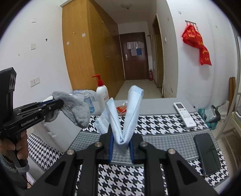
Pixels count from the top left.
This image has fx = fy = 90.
Query: Please determine how far apart the folded light-blue face mask at (131, 115) and the white remote at (184, 114) are.
A: 35.6 centimetres
B: 14.1 centimetres
C: 22.4 centimetres
D: 56.5 centimetres
Result: A
Query: i need the depth for the tablecloth at (158, 125)
A: 34.1 centimetres
B: 7.6 centimetres
C: 72.1 centimetres
D: 16.1 centimetres
Result: A
Query: Checking: how far is the folded light-blue face mask at (131, 115) from my camera right now?
A: 84.2 centimetres
B: 41.7 centimetres
C: 20.6 centimetres
D: 10.2 centimetres
Result: D
